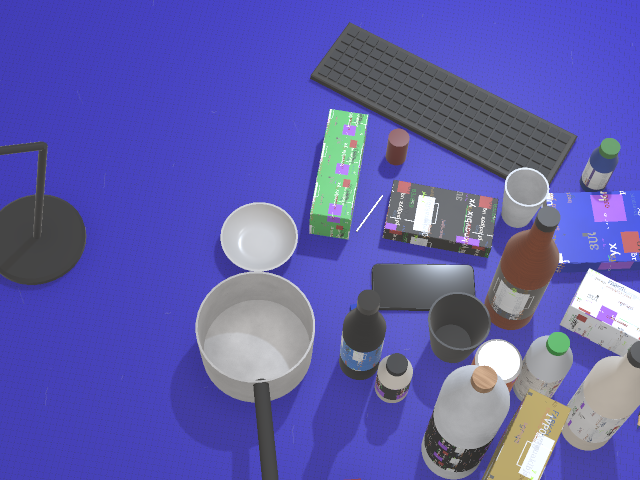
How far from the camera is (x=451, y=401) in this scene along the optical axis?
141.9cm

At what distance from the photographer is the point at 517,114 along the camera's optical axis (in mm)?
1887

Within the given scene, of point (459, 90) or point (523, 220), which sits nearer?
point (523, 220)

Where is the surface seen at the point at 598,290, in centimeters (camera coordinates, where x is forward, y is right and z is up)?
(168.2, 41.0, -7.4)

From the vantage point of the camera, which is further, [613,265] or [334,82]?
[334,82]

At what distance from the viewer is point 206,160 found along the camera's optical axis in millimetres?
1850

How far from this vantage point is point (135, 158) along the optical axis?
1.849m

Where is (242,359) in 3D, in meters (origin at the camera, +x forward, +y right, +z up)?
(1.697, -0.115, -0.177)

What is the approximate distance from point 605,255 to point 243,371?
1.904 ft

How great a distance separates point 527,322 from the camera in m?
1.729

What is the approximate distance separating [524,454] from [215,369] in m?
0.444

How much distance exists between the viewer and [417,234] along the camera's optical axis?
1.762 metres

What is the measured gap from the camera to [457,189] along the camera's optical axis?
1838mm

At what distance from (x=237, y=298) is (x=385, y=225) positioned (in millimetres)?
255

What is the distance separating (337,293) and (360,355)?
0.175 m

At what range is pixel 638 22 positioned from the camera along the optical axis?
6.543 feet

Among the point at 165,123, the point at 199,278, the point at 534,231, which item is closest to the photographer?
the point at 534,231
